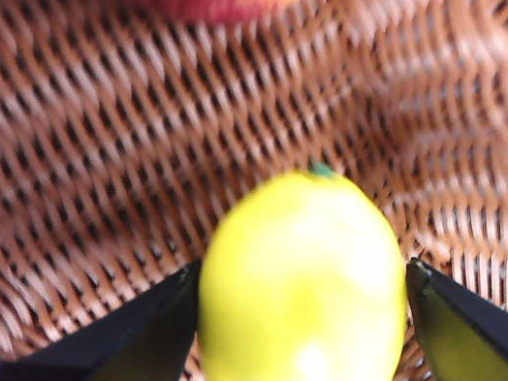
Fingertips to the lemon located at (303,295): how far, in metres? 0.027 m.
